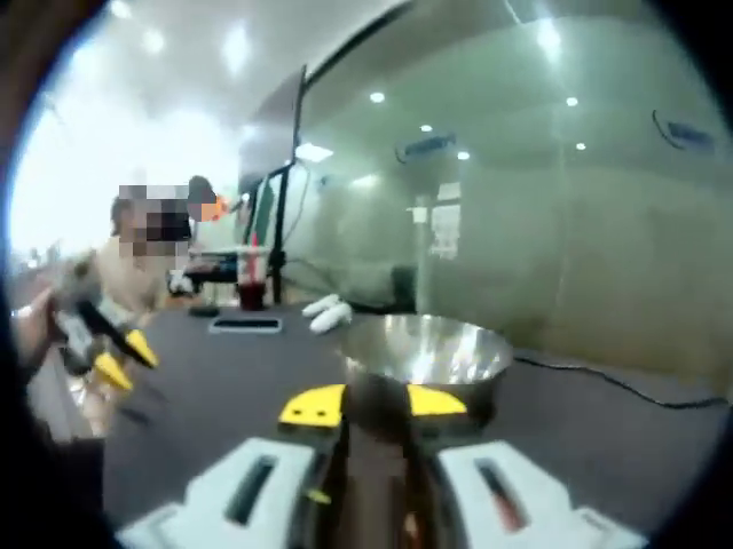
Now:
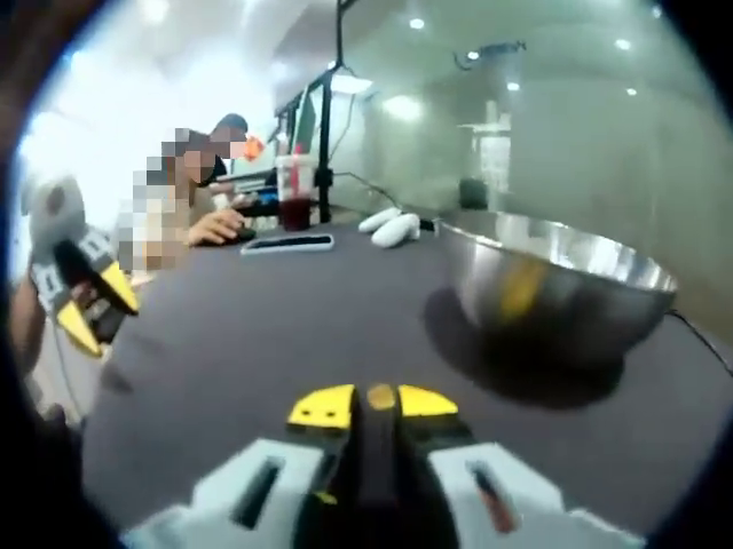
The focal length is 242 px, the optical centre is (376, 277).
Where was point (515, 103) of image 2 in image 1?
[442, 197]
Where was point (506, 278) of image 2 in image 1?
[354, 373]
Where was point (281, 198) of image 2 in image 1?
[239, 281]
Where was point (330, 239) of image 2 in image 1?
[278, 324]
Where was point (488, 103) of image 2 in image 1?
[417, 198]
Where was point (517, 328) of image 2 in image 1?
[369, 397]
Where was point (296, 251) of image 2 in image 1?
[251, 332]
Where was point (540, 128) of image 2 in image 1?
[460, 220]
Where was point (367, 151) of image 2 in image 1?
[317, 233]
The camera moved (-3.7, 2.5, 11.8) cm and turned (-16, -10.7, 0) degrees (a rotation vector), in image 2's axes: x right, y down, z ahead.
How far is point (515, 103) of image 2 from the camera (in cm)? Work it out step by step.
In image 1: (442, 197)
Lens distortion: too large to triangulate
Depth ~ 38.4 cm
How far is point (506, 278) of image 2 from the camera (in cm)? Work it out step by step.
In image 1: (354, 373)
Lens distortion: too large to triangulate
Depth ~ 9.5 cm
